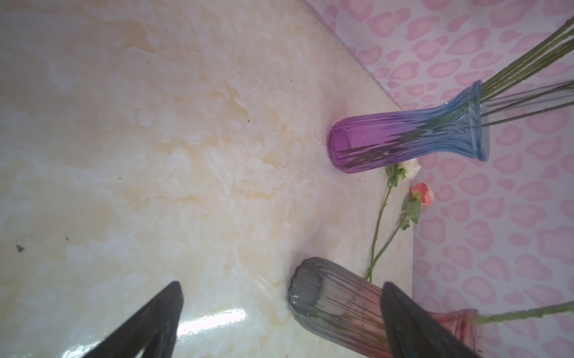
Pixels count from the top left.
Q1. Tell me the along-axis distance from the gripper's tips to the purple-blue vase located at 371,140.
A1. 10.9 inches

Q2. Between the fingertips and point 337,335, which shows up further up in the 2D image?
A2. The fingertips

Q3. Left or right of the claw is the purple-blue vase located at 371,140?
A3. Right

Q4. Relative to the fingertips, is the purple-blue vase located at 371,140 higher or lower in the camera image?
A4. Higher

